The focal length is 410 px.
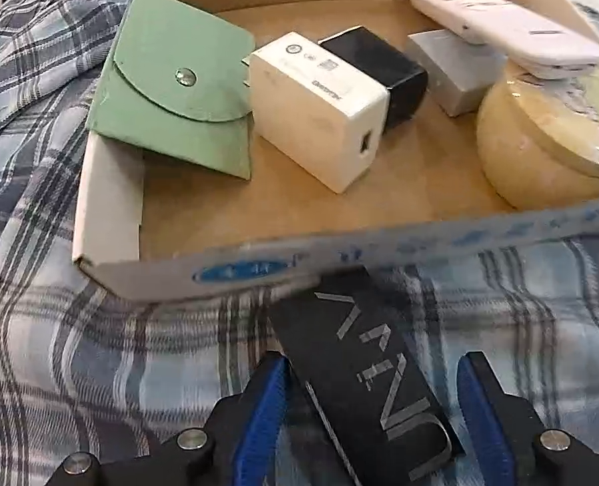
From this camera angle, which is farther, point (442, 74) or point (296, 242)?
point (442, 74)

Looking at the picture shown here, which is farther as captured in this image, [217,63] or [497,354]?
[217,63]

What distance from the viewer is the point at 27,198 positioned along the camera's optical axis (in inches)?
5.90

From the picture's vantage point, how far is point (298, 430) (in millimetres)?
118

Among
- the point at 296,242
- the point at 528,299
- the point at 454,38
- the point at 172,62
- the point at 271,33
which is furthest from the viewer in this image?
the point at 271,33

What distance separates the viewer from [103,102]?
0.128 m

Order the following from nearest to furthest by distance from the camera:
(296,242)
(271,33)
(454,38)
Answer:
(296,242)
(454,38)
(271,33)

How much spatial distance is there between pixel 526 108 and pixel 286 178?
0.095 meters

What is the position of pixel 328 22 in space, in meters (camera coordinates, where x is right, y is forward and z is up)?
(0.012, 0.208, 0.125)

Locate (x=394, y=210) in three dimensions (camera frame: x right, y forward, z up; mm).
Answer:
(36, 154, 13)

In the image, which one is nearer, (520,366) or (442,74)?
(520,366)

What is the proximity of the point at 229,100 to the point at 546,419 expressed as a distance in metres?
0.178

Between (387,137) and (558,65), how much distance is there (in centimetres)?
7.9

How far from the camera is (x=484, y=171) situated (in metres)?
0.157

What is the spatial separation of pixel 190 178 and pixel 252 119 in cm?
3.9

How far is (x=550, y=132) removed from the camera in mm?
116

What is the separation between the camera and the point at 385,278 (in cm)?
13.4

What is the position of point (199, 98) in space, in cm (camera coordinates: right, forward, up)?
(-4.2, 15.7, 5.8)

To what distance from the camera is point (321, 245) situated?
112 millimetres

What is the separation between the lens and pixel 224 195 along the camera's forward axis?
159 mm

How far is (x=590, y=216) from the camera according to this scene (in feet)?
0.409

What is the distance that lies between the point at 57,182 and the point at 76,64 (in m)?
0.094

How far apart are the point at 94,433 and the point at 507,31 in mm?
209
